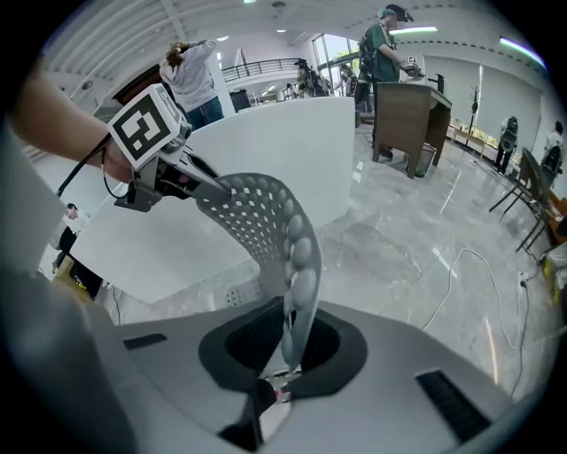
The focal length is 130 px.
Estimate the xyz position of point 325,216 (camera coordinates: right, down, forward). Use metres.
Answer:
(0.210, -0.067, 0.684)

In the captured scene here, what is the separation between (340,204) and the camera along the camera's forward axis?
669 mm

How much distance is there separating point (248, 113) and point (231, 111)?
9.550 feet

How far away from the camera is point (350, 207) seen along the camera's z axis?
0.773 metres

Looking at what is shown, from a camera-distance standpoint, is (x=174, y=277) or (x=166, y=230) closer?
(x=166, y=230)

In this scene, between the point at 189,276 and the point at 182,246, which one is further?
the point at 189,276

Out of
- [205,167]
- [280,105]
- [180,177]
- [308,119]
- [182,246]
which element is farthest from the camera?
[182,246]

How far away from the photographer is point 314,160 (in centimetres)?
45.2

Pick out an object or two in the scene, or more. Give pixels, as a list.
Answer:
- mat (258,217)

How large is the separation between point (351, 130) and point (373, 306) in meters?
0.669

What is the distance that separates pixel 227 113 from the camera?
80.79 inches

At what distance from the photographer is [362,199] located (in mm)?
793

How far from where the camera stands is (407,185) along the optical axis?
0.806 metres

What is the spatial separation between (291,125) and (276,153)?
3.81 inches

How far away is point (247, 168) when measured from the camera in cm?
37.9

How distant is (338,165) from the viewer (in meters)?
0.506

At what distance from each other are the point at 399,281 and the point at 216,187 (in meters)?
0.680

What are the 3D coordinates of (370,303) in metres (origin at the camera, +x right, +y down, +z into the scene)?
(0.318, 0.276, 0.413)
